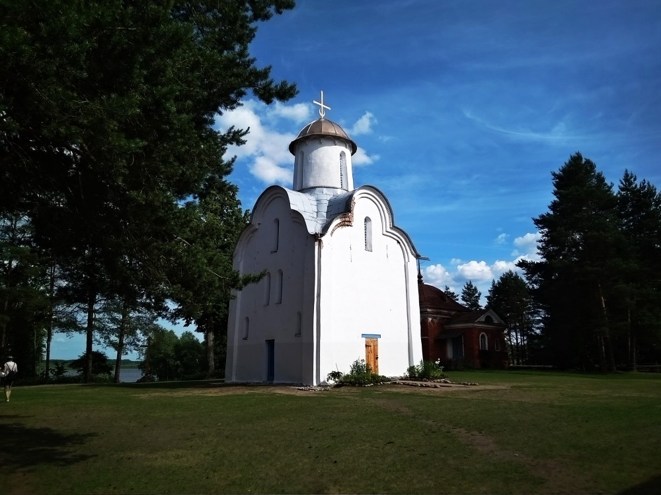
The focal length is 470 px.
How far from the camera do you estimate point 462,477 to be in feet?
19.9

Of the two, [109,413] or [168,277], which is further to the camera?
[109,413]

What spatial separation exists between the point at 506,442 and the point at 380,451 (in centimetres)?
220

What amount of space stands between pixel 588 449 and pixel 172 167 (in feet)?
25.5

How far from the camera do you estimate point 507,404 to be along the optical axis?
1269 centimetres

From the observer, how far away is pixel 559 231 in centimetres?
3484

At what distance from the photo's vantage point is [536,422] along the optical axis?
32.1 ft

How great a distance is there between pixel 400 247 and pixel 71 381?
24214 millimetres

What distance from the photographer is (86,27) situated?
588 centimetres

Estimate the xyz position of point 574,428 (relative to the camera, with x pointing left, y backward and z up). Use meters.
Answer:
(-4.66, -9.05, -3.45)

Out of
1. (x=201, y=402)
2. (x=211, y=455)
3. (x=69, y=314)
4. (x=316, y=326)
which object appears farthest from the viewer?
(x=69, y=314)

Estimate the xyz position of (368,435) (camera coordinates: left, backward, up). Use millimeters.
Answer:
(-697, -8711, -3461)

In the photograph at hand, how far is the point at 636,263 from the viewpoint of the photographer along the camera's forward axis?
31.8 m

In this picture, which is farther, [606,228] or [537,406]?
[606,228]

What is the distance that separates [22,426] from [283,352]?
12.1 metres

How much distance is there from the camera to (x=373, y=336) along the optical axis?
22.1 m

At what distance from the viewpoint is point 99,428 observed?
9.96 meters

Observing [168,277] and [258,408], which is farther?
[258,408]

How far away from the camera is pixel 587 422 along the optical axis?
9.66 meters

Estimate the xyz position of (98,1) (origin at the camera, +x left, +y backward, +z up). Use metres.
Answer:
(3.06, -6.26, 3.24)

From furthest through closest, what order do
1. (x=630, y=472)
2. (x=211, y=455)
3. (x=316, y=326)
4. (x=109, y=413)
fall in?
(x=316, y=326) → (x=109, y=413) → (x=211, y=455) → (x=630, y=472)

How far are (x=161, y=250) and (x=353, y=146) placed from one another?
64.7 ft

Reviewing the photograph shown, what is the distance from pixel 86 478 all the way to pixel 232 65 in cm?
738
